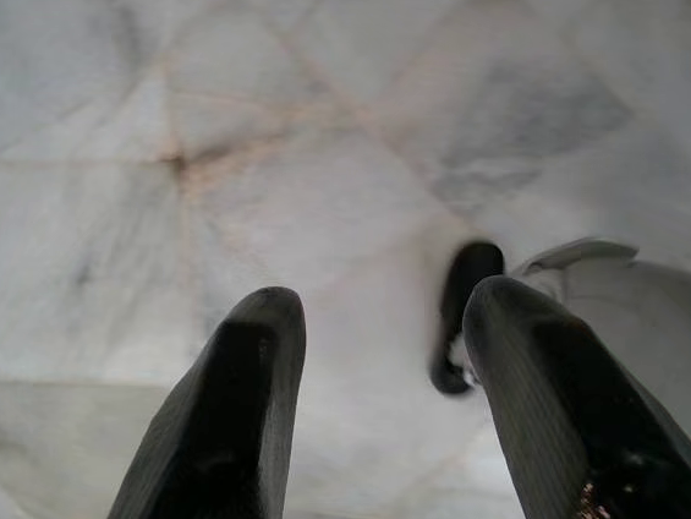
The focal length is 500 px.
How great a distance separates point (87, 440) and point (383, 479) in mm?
428

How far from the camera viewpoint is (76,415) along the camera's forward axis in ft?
2.333

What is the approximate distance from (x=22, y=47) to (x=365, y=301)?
66.8cm

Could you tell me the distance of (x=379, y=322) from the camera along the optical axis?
658 millimetres

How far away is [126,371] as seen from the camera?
0.700 m

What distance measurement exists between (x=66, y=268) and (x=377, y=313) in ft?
1.474

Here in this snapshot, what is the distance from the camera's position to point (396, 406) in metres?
0.655

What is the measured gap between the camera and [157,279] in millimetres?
693

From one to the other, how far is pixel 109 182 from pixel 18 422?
1.237ft

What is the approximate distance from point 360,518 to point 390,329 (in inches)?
10.22

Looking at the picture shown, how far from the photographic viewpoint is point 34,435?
2.362 feet

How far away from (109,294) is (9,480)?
32.2 cm

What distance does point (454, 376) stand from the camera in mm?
642

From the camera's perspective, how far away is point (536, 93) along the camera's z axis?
0.632 metres

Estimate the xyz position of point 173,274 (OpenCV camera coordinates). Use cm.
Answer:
(-23.9, 2.2, 69.0)

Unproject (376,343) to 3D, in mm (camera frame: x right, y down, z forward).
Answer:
(41, 112, 658)

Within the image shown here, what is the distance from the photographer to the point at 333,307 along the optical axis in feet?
2.179

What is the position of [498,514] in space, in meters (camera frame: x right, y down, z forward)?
(0.201, 0.336, 0.640)
